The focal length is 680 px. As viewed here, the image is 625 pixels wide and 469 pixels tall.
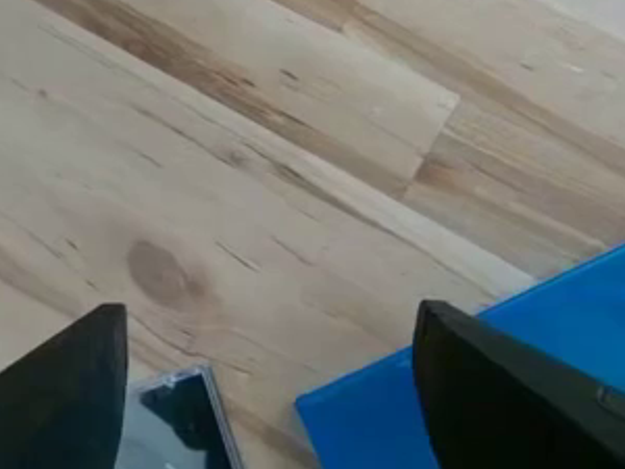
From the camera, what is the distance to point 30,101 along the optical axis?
250 mm

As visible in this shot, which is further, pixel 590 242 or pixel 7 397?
pixel 590 242

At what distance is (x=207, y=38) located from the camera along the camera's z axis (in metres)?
0.253

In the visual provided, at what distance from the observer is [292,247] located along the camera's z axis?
0.791ft

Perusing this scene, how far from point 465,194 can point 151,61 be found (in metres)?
0.126

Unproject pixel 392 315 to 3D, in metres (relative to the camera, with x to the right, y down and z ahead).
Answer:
(0.026, 0.028, 0.238)

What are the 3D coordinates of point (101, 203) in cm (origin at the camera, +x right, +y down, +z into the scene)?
(-7.9, -1.2, 24.4)

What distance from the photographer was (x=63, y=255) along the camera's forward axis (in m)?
0.241

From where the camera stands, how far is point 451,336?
0.094 meters

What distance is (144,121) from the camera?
0.248 m

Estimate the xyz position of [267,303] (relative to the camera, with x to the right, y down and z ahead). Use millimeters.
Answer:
(-16, 24, 238)

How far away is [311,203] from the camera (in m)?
0.243

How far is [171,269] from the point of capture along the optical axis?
0.788ft

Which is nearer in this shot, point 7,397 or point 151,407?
point 7,397

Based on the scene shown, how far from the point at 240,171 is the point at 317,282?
49 mm

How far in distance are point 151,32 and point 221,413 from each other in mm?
145

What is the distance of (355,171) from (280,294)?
0.051m

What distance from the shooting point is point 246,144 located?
0.810 feet

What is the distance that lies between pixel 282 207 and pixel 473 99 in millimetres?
78

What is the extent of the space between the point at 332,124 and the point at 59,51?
0.111 metres

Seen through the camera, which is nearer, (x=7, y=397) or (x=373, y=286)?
(x=7, y=397)
